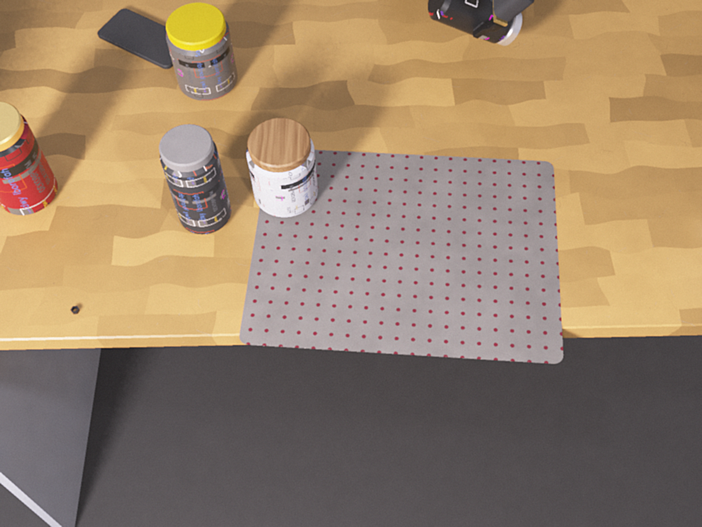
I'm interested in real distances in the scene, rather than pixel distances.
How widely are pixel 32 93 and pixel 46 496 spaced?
0.827 m

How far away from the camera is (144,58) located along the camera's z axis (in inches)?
53.05

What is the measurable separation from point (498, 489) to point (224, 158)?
104.8 centimetres

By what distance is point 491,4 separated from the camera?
124.5 centimetres

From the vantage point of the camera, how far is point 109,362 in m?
2.092

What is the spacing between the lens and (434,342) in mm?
1092

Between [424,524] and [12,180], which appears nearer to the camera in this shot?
[12,180]

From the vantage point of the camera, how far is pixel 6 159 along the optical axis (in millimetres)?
1101

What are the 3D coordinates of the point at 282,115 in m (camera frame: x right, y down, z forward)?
(-0.100, -0.216, 1.288)

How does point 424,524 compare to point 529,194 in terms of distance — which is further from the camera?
point 424,524

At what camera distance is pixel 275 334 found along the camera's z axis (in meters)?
1.102

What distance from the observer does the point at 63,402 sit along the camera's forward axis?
1838mm

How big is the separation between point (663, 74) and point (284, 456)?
3.740ft

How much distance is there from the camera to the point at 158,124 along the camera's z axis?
4.211 feet

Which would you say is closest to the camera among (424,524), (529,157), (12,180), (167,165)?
(167,165)

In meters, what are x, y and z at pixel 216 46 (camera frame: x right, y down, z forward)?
(-0.187, -0.300, 1.225)

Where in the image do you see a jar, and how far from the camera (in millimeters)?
[201, 51], 1219 millimeters

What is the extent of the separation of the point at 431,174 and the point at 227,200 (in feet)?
0.929
